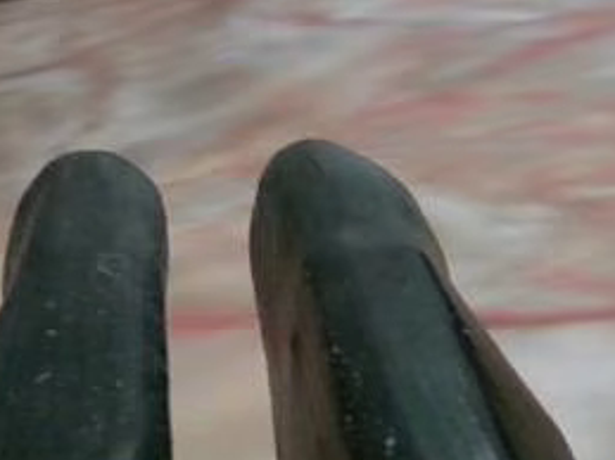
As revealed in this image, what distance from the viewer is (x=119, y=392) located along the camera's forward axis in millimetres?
62

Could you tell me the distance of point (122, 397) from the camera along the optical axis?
0.203ft

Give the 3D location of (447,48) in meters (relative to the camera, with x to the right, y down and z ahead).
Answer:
(0.091, -0.121, 0.653)

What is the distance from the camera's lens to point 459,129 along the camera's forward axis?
0.531 m

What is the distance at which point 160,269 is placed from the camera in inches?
3.11

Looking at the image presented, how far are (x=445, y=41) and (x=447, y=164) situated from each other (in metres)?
0.196

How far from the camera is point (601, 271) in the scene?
0.393 m

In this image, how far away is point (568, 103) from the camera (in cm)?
53.8

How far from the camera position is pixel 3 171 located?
0.601 m

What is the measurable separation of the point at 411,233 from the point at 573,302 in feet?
0.976

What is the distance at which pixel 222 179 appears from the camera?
52.7cm

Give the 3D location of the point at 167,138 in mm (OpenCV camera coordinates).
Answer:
(-89, -58, 597)

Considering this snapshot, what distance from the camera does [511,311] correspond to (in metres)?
0.377

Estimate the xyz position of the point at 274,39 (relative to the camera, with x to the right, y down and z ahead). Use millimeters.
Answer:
(-27, -150, 749)
